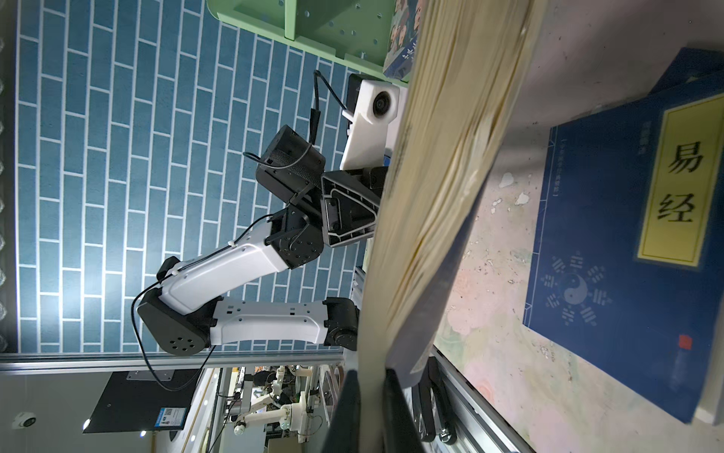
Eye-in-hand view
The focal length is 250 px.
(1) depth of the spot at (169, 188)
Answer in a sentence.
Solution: The spot at (169, 188) has a depth from the camera of 65.6cm.
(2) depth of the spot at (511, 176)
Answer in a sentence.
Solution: The spot at (511, 176) has a depth from the camera of 31.0cm.
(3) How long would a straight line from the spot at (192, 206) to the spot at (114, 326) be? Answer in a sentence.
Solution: Between the spot at (192, 206) and the spot at (114, 326), the distance is 35.7cm.
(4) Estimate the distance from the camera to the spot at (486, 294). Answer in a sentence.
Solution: The depth of the spot at (486, 294) is 32.7cm.
